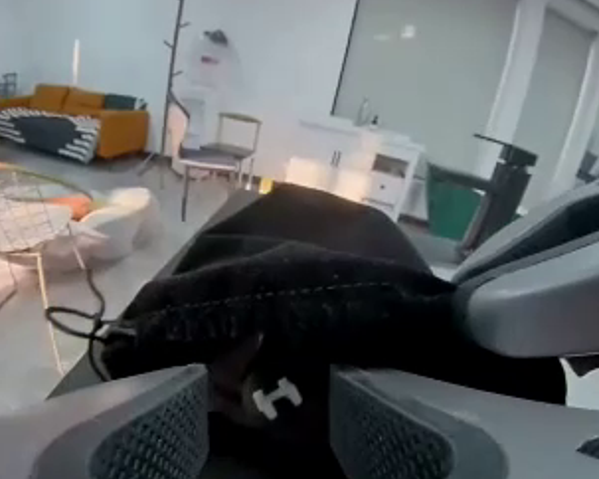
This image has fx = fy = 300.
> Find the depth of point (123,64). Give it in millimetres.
2520
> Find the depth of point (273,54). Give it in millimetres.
2484
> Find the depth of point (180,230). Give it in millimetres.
1801
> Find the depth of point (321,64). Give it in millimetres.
2525
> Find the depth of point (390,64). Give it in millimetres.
2537
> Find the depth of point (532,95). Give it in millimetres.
2468
